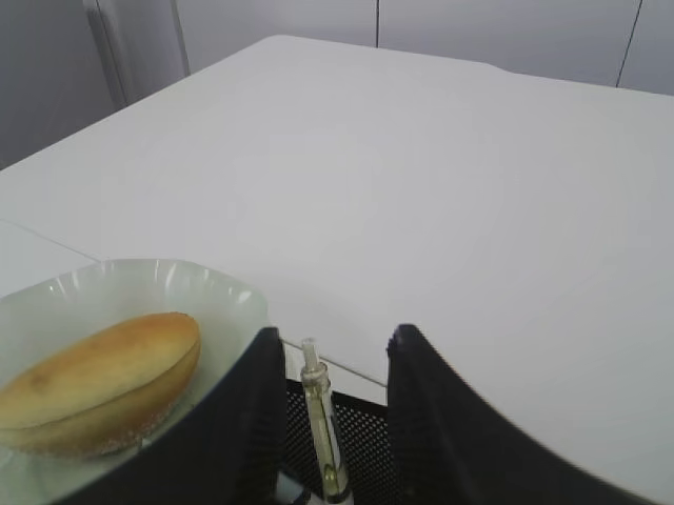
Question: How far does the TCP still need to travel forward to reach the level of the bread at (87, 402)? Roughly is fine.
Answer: Approximately 0.13 m.

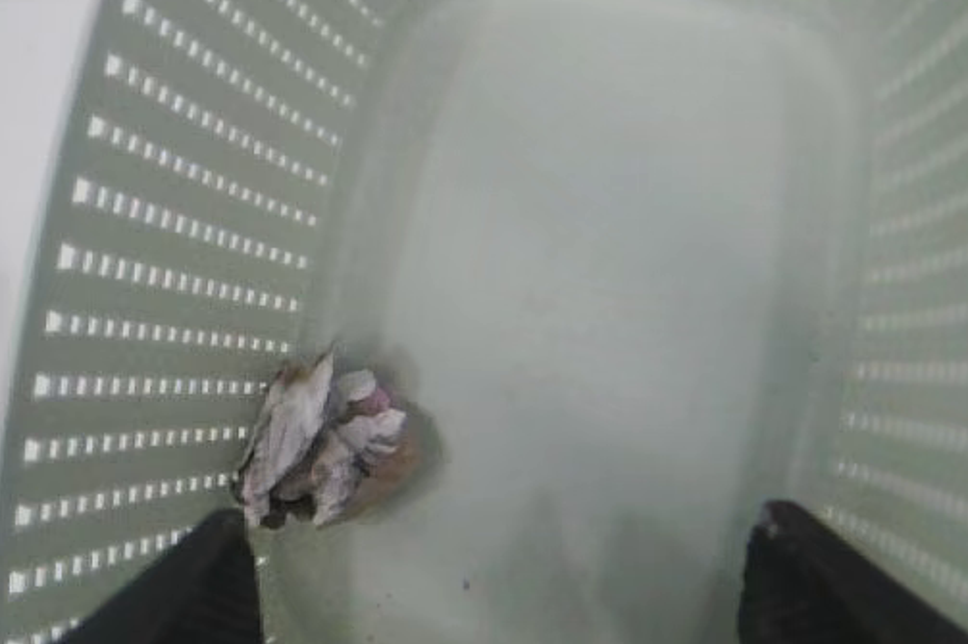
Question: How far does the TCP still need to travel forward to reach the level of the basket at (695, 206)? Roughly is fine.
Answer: Approximately 0.12 m.

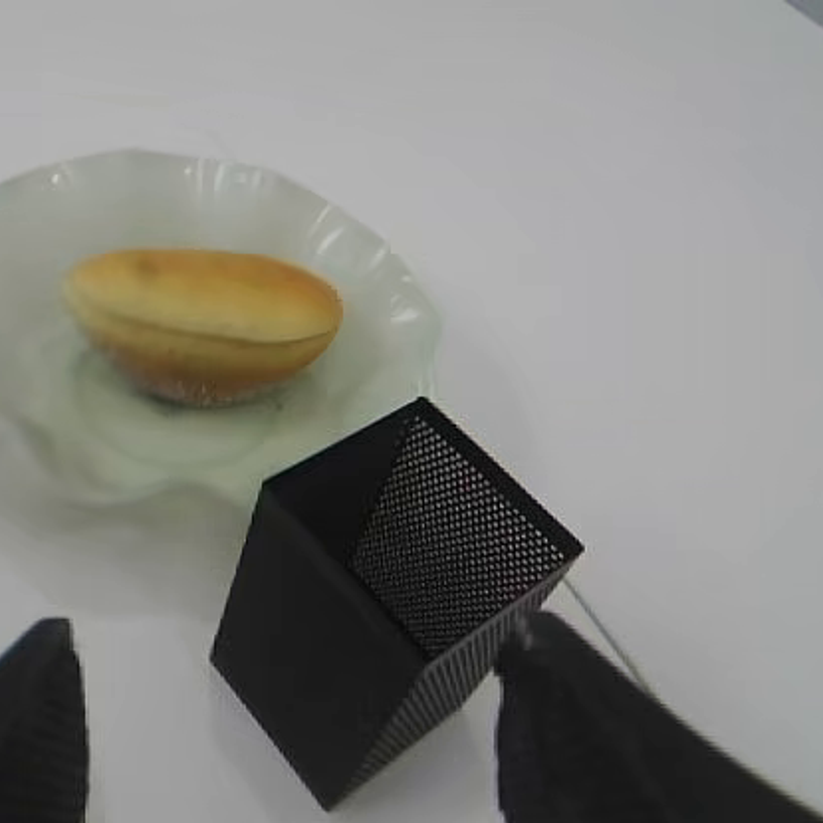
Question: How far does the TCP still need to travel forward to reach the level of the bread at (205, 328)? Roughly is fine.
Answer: Approximately 0.29 m.

